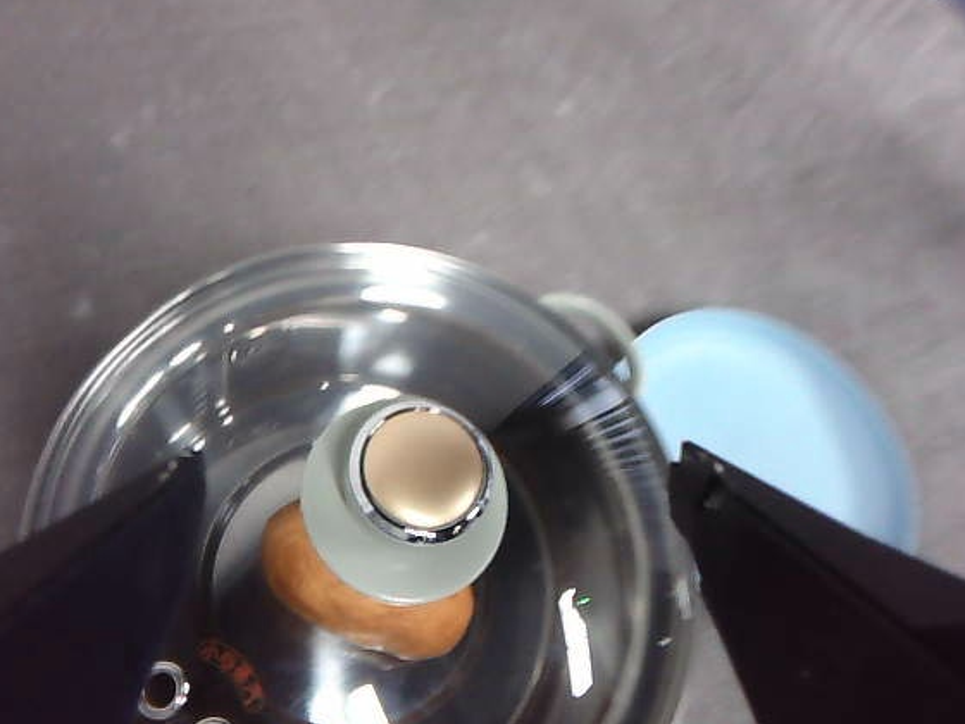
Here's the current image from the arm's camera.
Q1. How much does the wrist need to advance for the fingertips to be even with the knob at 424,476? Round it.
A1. Estimated 10 centimeters.

